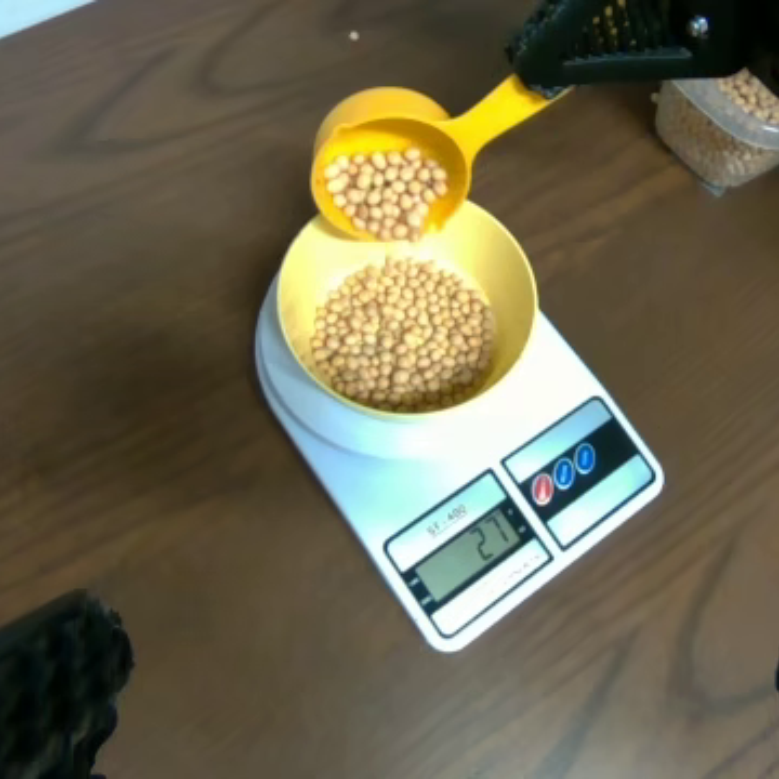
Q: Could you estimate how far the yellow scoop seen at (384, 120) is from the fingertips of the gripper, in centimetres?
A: 22.3
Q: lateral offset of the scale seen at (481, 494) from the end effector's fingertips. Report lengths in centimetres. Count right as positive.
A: 1.1
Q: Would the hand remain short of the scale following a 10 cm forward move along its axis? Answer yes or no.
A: Yes.
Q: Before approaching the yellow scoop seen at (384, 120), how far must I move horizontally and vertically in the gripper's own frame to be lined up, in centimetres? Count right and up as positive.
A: (-2.9, 4.6)
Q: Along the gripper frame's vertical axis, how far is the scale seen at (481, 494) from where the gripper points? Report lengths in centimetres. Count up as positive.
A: -13.2
